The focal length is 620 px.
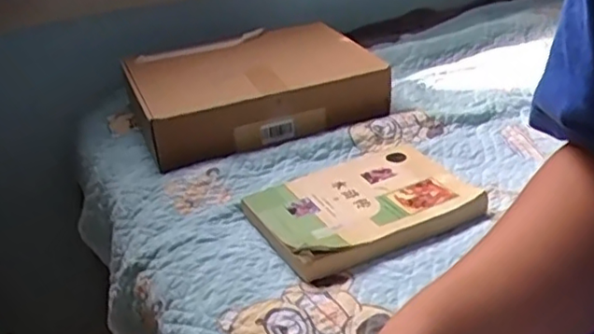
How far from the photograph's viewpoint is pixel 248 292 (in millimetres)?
619

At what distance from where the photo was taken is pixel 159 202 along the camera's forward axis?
2.553 feet

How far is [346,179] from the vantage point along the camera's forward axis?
30.17 inches

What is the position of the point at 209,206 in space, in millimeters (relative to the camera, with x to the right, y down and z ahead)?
(-108, 49, 766)

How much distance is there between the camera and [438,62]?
3.697ft

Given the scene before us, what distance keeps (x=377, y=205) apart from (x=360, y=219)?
0.034 metres

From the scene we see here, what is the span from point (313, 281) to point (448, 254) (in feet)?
0.481

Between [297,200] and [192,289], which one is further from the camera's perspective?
[297,200]

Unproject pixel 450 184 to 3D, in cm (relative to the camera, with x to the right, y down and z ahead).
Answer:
(19.3, 2.2, 78.2)

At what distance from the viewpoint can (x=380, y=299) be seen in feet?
1.969

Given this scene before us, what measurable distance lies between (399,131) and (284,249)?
1.033ft

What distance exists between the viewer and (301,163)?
0.846 meters

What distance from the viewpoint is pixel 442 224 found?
687 mm

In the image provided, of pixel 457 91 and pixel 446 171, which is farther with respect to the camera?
pixel 457 91

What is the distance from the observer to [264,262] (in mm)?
665

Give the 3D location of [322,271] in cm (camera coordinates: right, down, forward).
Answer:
(2.6, 10.7, 63.3)

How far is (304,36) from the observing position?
1036mm

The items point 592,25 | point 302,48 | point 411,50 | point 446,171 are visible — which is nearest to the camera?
point 592,25

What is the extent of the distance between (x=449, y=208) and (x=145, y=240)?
35.1cm

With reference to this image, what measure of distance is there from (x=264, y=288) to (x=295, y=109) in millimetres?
338

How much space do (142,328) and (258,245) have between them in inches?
6.35

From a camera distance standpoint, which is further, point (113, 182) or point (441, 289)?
point (113, 182)

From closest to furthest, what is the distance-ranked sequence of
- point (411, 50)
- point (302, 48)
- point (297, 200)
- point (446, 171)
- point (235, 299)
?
point (235, 299), point (297, 200), point (446, 171), point (302, 48), point (411, 50)
